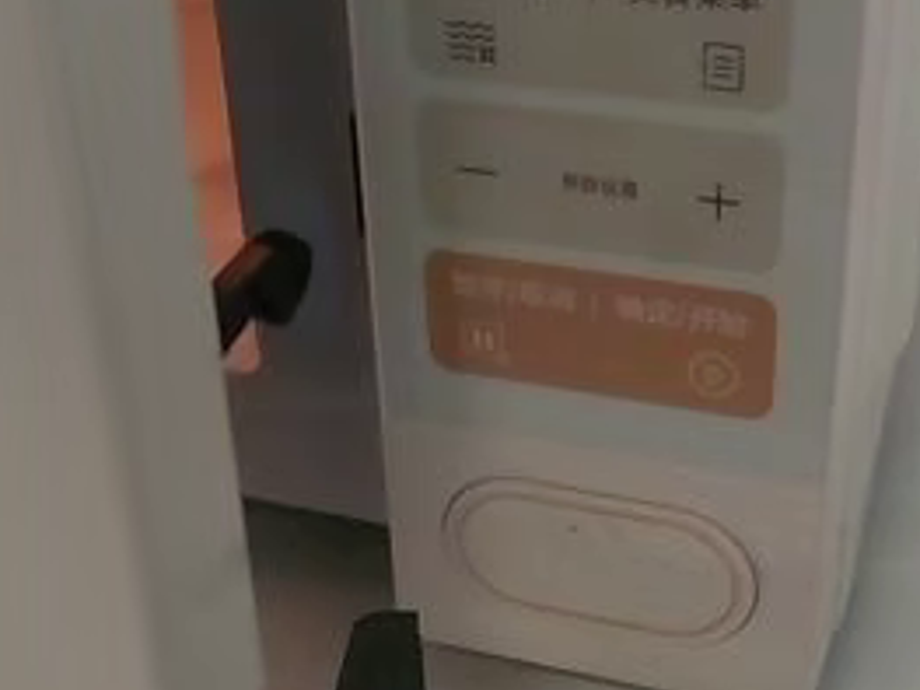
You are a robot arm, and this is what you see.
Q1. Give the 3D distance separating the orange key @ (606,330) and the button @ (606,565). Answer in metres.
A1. 0.050 m

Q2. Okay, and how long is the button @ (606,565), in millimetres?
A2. 58 mm

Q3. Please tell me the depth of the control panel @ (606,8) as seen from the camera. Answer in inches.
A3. 7.9 in

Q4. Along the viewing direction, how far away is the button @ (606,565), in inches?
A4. 9.7 in

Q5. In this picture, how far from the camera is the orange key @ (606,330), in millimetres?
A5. 225 mm

